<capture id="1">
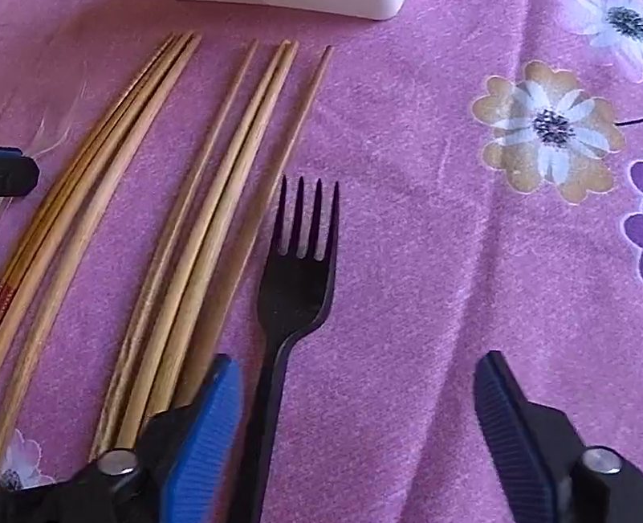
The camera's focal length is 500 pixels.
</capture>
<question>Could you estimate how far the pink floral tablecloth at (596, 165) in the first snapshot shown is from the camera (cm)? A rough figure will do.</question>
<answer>17 centimetres.</answer>
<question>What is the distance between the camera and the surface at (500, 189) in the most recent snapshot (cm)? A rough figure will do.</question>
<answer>17 centimetres.</answer>
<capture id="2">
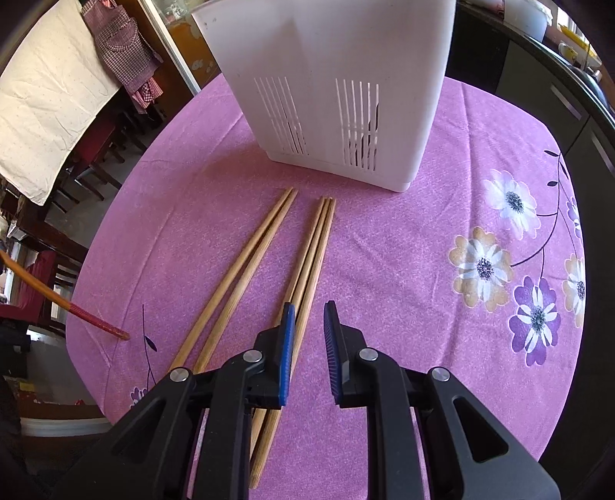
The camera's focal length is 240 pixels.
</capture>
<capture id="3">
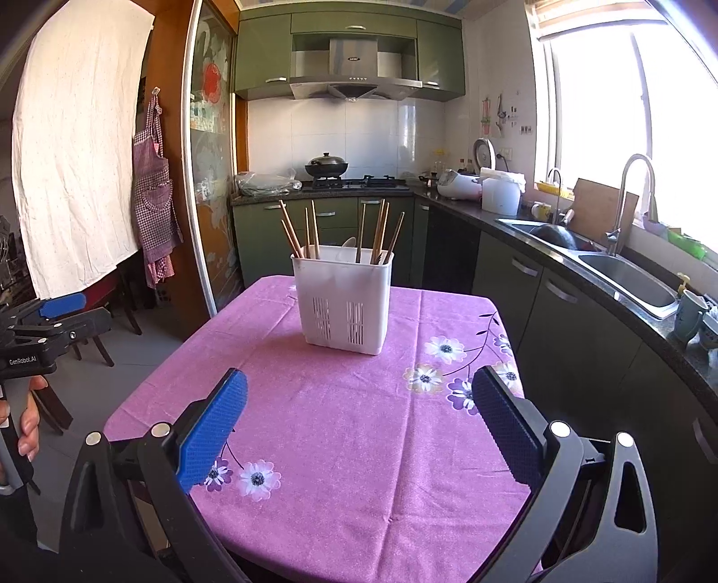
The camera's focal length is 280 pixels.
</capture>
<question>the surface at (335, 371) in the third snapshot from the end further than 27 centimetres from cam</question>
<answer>No.</answer>
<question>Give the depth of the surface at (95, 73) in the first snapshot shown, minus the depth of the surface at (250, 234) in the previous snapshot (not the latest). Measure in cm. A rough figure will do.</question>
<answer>4 centimetres.</answer>
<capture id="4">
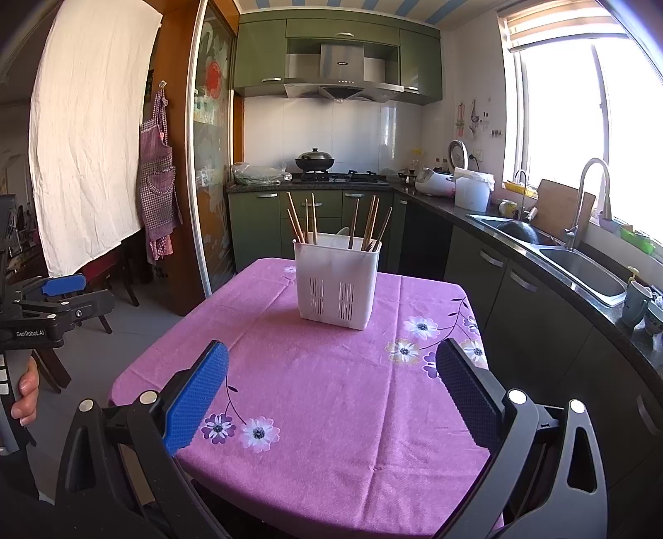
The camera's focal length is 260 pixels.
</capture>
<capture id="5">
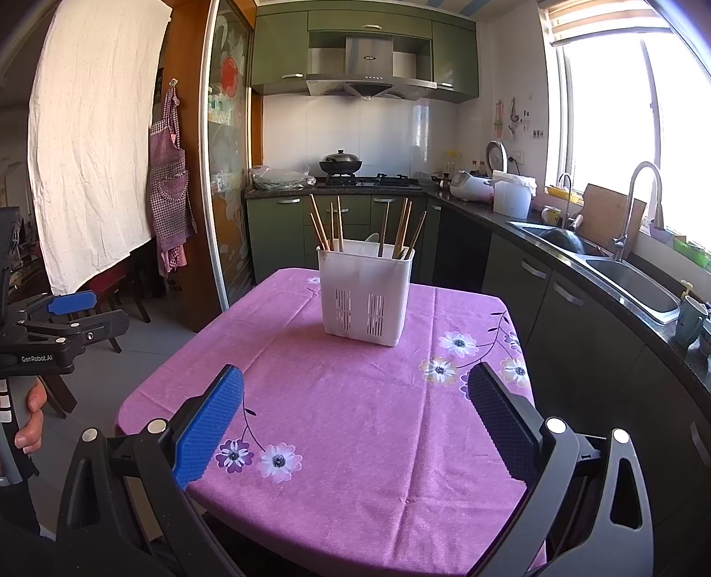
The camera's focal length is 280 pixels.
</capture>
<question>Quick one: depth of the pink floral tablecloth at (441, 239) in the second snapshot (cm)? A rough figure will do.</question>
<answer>16 centimetres.</answer>
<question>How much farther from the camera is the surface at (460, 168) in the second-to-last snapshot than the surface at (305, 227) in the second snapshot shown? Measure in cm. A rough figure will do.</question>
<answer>101 centimetres.</answer>
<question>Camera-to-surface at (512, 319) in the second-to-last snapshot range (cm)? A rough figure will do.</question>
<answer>68 centimetres.</answer>
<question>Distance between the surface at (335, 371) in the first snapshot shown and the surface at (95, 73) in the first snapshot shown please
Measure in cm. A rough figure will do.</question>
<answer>20 centimetres.</answer>
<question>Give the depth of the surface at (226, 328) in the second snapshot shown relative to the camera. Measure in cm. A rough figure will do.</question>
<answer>16 centimetres.</answer>
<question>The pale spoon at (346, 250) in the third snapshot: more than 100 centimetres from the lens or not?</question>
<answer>No.</answer>
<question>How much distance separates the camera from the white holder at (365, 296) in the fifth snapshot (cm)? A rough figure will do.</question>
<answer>42 centimetres.</answer>
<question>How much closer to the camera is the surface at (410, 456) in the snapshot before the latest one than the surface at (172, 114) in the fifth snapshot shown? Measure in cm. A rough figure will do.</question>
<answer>74 centimetres.</answer>
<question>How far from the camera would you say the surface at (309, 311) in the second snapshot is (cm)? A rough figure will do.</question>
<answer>15 centimetres.</answer>
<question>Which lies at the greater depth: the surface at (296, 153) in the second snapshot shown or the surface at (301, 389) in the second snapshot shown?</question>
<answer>The surface at (296, 153) in the second snapshot shown.</answer>
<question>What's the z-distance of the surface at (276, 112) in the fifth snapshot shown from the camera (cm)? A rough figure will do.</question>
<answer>193 centimetres.</answer>
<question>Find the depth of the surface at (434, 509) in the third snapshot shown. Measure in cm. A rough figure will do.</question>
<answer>21 centimetres.</answer>
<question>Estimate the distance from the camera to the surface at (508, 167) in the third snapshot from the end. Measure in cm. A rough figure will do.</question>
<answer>147 centimetres.</answer>
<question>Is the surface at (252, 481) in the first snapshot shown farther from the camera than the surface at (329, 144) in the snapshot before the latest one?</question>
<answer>No.</answer>
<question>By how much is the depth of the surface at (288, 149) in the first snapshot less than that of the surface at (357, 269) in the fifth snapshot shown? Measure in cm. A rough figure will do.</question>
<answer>22 centimetres.</answer>
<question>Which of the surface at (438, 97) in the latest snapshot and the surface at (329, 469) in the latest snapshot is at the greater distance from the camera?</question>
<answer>The surface at (438, 97) in the latest snapshot.</answer>
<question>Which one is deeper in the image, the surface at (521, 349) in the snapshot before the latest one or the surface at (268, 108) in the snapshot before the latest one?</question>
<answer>The surface at (268, 108) in the snapshot before the latest one.</answer>
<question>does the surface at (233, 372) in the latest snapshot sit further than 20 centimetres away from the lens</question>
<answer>No.</answer>
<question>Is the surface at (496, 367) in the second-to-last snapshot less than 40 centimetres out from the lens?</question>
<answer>No.</answer>
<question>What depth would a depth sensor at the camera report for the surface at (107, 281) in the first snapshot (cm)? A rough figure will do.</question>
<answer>19 centimetres.</answer>
